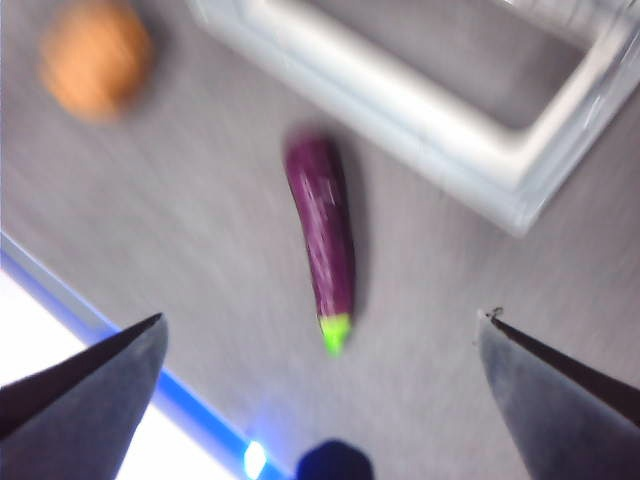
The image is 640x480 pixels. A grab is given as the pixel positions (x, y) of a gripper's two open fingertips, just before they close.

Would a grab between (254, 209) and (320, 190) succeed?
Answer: No

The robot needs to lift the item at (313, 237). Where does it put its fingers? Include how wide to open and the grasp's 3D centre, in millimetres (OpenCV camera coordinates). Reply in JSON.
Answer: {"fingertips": [[297, 248], [366, 231]], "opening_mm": 56, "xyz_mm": [2, 1, 346]}

